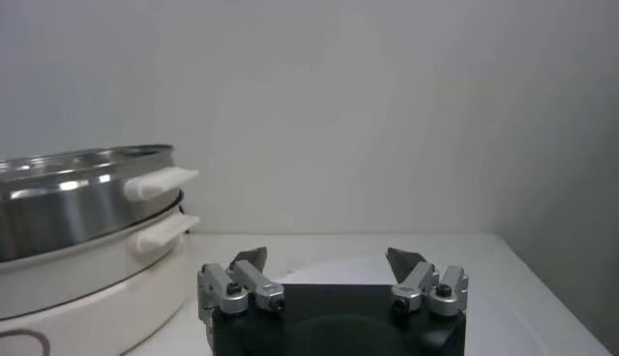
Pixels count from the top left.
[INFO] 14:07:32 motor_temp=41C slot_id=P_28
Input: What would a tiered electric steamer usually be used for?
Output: It is normally used for cooking food with hot steam.
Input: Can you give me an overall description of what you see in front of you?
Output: I see a white surface with a plain pale wall behind it and a greyer wall on the right. On the left is a round, stacked appliance with a metal upper section and pale side handles. My black gripper with its two metal-jointed fingers is at the bottom of the view.
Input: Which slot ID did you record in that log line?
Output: The slot ID recorded is P_28.
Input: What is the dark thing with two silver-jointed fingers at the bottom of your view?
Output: My gripper
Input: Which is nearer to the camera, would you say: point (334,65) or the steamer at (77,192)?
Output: the steamer at (77,192)
